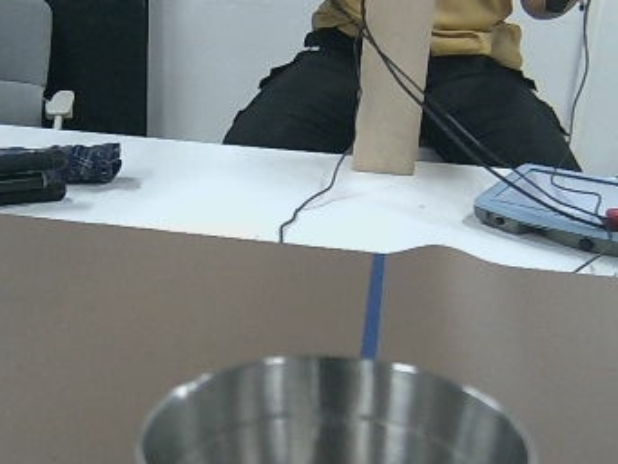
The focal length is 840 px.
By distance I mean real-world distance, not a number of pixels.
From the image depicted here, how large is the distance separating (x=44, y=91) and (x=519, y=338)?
6.925 feet

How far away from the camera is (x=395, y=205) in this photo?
1135 mm

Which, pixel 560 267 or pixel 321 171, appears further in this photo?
pixel 321 171

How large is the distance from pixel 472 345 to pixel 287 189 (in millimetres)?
655

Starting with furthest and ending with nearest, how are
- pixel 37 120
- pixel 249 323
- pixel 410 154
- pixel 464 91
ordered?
1. pixel 37 120
2. pixel 464 91
3. pixel 410 154
4. pixel 249 323

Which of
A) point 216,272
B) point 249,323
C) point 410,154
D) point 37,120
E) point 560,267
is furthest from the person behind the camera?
point 37,120

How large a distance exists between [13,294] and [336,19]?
4.045 ft

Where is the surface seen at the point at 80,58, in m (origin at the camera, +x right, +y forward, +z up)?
(-0.657, 2.396, 0.499)

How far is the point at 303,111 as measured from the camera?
4.850 ft

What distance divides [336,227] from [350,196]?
130 millimetres

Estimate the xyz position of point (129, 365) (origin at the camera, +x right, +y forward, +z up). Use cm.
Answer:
(-10.6, 49.2, -7.9)

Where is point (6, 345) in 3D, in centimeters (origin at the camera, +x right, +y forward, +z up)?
(-18.5, 50.2, -6.9)

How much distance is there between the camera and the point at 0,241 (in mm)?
656

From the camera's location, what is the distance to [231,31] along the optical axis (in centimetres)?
248.4

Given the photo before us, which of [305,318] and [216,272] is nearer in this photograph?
[305,318]

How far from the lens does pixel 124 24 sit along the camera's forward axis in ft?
7.767

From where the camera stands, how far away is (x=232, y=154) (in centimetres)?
132.9

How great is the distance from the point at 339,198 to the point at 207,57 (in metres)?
1.480

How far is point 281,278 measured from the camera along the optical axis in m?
0.625

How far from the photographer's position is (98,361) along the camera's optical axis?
0.492 metres

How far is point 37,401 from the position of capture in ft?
1.467

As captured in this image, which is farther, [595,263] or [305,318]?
[595,263]

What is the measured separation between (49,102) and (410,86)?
4.343 feet
